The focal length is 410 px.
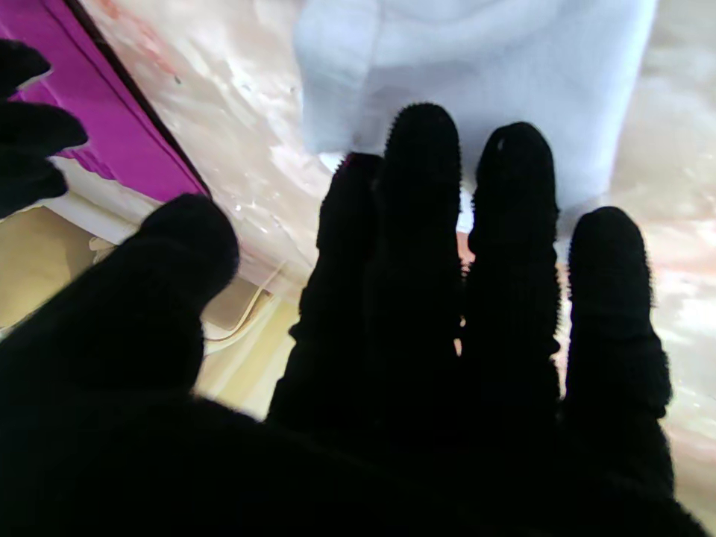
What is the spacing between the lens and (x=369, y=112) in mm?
137

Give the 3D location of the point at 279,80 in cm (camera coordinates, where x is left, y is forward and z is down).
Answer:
(2.7, 14.6, -6.6)

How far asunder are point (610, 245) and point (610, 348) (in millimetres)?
28

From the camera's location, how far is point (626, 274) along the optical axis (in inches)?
3.97

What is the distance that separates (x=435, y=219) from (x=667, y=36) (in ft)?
0.185

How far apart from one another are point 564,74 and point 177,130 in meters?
0.202

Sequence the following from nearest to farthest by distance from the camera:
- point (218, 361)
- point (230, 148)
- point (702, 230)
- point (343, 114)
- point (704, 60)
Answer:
point (704, 60) < point (702, 230) < point (343, 114) < point (230, 148) < point (218, 361)

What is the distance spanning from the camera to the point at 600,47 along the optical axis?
8.1cm

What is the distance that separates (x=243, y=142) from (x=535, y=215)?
153 millimetres

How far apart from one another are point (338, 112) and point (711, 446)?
0.260 m

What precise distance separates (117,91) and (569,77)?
0.701 feet

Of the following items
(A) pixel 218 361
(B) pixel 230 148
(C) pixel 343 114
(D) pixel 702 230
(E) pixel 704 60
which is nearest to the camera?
(E) pixel 704 60

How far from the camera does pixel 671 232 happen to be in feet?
0.354

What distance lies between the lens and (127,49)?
184mm

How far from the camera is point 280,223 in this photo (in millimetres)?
264

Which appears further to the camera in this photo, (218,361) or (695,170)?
(218,361)

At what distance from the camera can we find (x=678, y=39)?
0.234 ft

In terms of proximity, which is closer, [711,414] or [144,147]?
[711,414]

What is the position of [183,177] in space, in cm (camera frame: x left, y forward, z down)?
(11.4, 27.7, -6.0)

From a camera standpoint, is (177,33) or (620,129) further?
(177,33)

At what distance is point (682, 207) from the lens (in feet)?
0.328

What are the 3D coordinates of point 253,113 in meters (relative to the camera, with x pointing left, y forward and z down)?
(0.043, 0.172, -0.065)

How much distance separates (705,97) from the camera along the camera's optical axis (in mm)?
77
